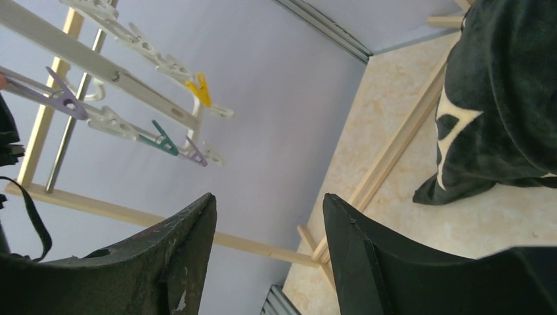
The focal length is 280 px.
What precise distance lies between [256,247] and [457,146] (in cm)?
41.0

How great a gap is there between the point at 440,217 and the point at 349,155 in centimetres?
29.3

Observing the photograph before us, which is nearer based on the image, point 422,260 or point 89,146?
point 422,260

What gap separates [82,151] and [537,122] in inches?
28.80

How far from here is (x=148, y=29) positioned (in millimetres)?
616

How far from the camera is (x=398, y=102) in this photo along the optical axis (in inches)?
25.75

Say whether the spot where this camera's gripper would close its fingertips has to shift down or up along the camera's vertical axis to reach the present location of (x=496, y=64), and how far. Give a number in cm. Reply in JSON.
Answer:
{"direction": "up", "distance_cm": 11.7}

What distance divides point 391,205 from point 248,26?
21.14 inches

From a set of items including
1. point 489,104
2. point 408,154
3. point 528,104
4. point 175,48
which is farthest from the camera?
point 175,48

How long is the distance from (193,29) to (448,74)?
1.778 feet

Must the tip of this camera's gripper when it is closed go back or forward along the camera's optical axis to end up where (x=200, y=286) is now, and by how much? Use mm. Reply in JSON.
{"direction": "back", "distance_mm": 32}

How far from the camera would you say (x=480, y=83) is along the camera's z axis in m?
0.30

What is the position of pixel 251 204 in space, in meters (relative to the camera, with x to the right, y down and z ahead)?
(-0.071, 0.119, 0.754)

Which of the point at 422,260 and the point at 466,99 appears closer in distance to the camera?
the point at 422,260

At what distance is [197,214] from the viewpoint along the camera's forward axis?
11.3 centimetres

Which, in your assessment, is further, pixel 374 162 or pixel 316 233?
pixel 316 233

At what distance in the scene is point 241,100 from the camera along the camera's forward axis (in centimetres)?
71.3

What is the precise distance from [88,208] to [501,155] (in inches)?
22.46

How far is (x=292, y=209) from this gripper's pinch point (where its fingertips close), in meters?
0.67

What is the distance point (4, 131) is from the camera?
0.795 feet

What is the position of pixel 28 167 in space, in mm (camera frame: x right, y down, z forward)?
(-357, 11, 401)

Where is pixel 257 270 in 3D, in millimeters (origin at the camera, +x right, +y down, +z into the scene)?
(-59, 309, 791)

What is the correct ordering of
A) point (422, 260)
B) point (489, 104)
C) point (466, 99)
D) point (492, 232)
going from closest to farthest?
1. point (422, 260)
2. point (489, 104)
3. point (466, 99)
4. point (492, 232)

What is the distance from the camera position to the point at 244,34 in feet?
2.30

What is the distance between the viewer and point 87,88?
38.7 cm

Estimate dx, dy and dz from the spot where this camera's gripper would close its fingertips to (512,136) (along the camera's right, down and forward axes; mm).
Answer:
(243, -44, 139)

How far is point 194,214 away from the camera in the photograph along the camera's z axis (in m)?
0.11
